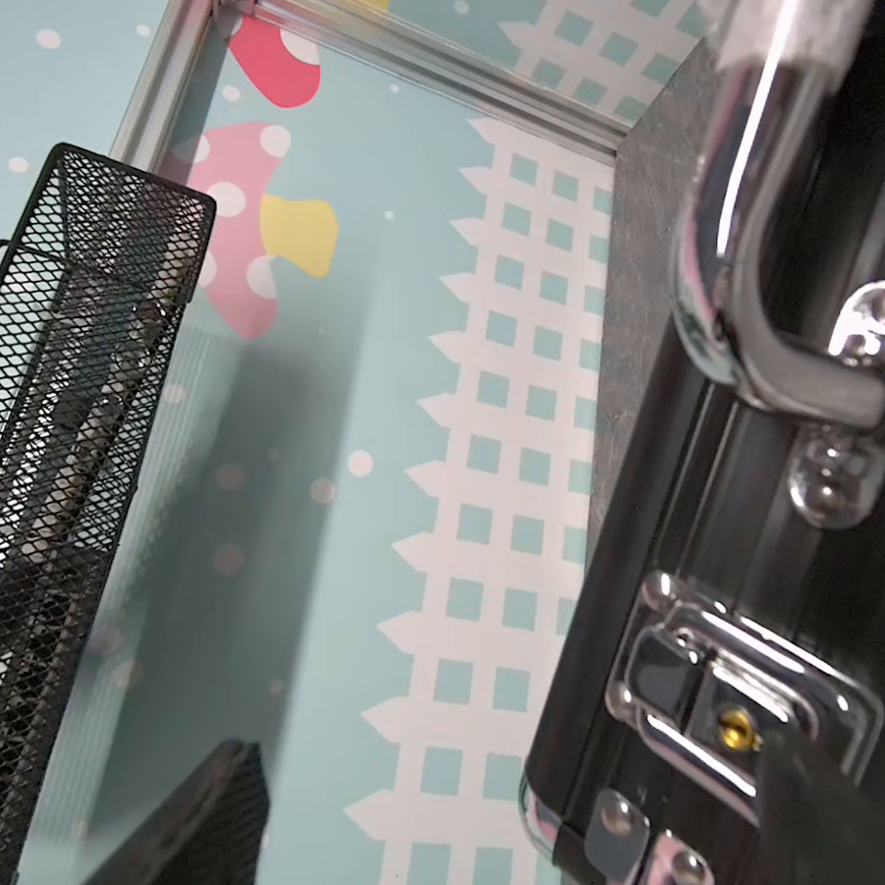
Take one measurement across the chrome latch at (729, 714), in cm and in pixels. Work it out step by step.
Physical span ≈ 2.8 cm
Opposite edges: (691, 778), (778, 634)
Span in pixels = √((778 - 691)² + (778 - 634)²) = 168 px
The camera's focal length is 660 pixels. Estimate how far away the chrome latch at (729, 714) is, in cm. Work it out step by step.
Depth = focal length × physical span / span in pixels = 660 × 2.8 / 168 = 11.0 cm
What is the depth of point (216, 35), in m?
0.617
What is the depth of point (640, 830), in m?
0.120
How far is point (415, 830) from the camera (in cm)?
49.1
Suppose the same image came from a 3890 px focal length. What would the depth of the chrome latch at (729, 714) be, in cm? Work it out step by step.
Depth = focal length × physical span / span in pixels = 3890 × 2.8 / 168 = 64.8 cm
